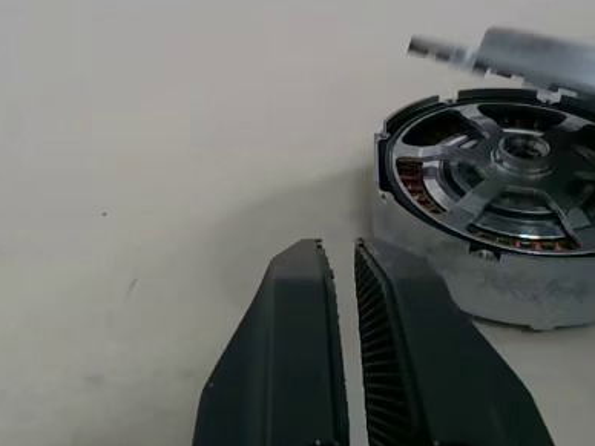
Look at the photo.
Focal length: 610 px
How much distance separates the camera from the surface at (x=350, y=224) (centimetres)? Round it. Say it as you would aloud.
Twenty-two centimetres.

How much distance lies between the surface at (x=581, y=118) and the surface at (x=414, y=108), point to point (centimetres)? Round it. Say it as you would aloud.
Six centimetres.

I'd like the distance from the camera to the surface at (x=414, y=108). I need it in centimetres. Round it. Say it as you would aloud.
Twenty-two centimetres.

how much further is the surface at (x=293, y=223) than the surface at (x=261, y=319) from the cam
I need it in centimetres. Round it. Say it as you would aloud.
Fourteen centimetres.

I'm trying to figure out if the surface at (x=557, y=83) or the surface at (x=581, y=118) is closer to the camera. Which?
The surface at (x=557, y=83).

